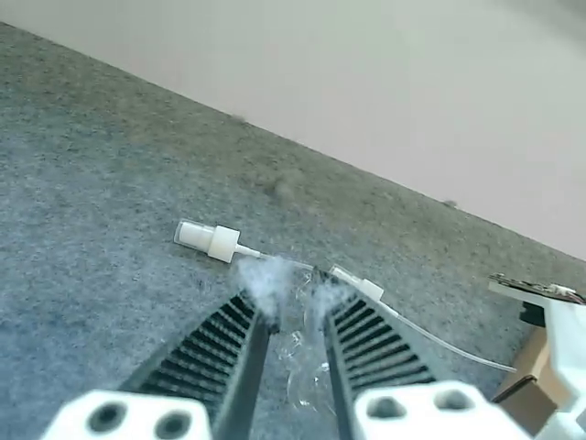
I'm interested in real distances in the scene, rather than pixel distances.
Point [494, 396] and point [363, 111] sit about 290 millimeters from each other.
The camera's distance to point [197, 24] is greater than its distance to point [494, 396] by 116 millimeters.
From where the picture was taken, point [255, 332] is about 109 millimeters away.
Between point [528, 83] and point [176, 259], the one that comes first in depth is point [176, 259].
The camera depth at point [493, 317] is 365 millimeters.
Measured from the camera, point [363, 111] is 441 millimeters away.
